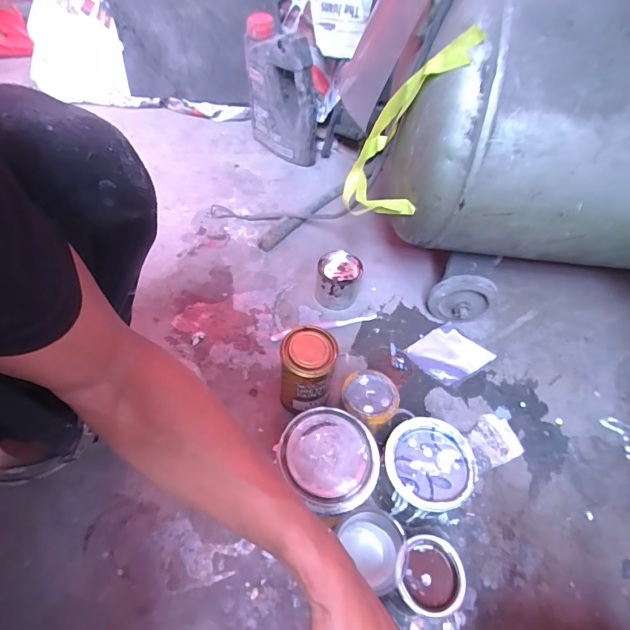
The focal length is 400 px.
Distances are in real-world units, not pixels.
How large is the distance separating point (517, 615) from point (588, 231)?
1.474 feet

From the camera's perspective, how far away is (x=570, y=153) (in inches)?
15.49

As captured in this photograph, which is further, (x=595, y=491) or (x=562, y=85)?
(x=595, y=491)

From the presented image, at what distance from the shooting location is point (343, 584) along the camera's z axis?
0.925 feet

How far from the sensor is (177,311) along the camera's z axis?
68.8 cm

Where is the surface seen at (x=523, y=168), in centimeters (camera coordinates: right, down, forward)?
(21.1, -14.8, 40.8)

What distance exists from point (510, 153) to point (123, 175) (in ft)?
1.158

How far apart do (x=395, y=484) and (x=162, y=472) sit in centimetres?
25.6

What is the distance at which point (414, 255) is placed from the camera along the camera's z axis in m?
0.791

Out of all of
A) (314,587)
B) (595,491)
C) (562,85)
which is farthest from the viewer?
(595,491)

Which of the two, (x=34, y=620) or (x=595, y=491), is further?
(x=595, y=491)

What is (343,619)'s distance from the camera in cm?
27.5

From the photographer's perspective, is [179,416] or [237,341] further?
[237,341]

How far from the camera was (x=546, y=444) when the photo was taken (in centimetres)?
59.3

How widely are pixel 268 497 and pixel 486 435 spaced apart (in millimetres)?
413

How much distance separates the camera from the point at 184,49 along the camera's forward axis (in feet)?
3.174

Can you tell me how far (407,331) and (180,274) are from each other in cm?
41.7

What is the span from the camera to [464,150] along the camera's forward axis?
0.404m

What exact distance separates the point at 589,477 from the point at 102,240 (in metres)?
0.671

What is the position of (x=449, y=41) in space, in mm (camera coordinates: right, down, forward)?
(130, -264, 391)

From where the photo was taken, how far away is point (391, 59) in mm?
416

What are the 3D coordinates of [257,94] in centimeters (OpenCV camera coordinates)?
(-12.9, -49.2, 90.3)

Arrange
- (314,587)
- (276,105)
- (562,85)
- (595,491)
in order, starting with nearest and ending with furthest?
(314,587), (562,85), (595,491), (276,105)
